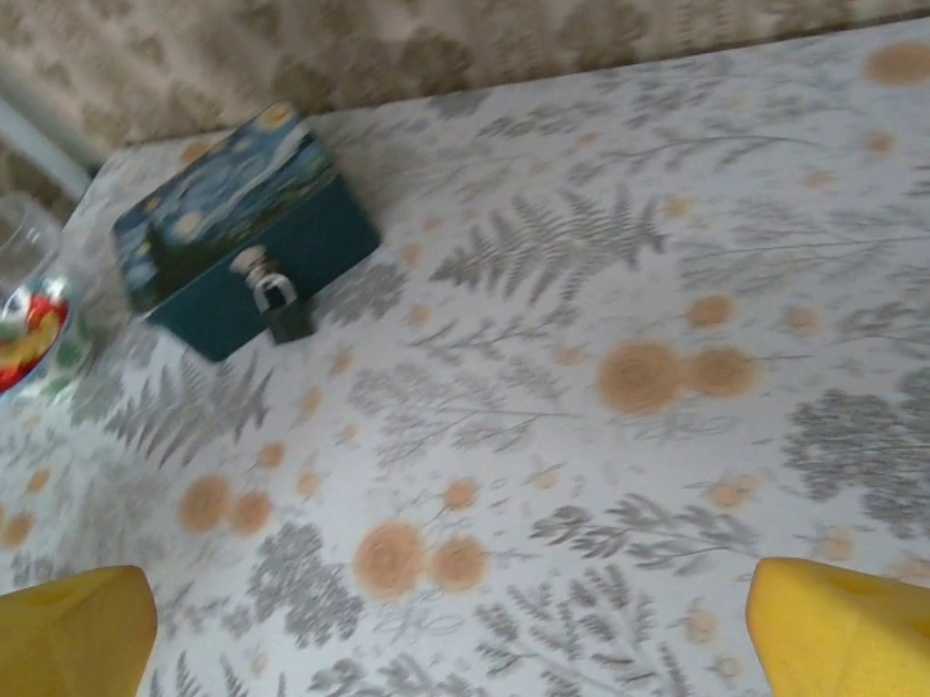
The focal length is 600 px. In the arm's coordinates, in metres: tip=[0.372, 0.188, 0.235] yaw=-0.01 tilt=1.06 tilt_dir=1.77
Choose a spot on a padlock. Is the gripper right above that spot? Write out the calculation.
Padlock: at (285, 314)
Going straight down, the gripper lands at: (625, 693)
Gap right in the image ≈ -0.189 m
Gap up in the image ≈ 0.245 m
Image right, in the arm's axes = (cos(yaw), sin(yaw)) = (cos(-0.01), sin(-0.01)) = (1.000, -0.010)
Image up, in the arm's axes = (-sin(yaw), cos(yaw)) = (0.010, 1.000)
Move = gap right · image right + gap up · image up = -0.189 · (1.000, -0.010) + 0.245 · (0.010, 1.000) = (-0.187, 0.247) m
New position = tip + move = (0.372, 0.188) + (-0.187, 0.247) = (0.185, 0.435) m
Length of the move = √((-0.187)² + 0.247²) = 0.310 m
Lined up (within 0.02 m)? 0.310 ≥ 0.02, so no
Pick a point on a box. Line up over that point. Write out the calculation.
Box: at (218, 230)
Going straight down, the gripper lands at: (625, 693)
Gap right in the image ≈ -0.215 m
Gap up in the image ≈ 0.288 m
Image right, in the arm's axes = (cos(yaw), sin(yaw)) = (cos(-0.01), sin(-0.01)) = (1.000, -0.010)
Image up, in the arm's axes = (-sin(yaw), cos(yaw)) = (0.010, 1.000)
Move = gap right · image right + gap up · image up = -0.215 · (1.000, -0.010) + 0.288 · (0.010, 1.000) = (-0.212, 0.290) m
New position = tip + move = (0.372, 0.188) + (-0.212, 0.290) = (0.160, 0.478) m
Length of the move = √((-0.212)² + 0.290²) = 0.359 m
Lined up before the move (within 0.02 m)? 0.359 ≥ 0.02, so no
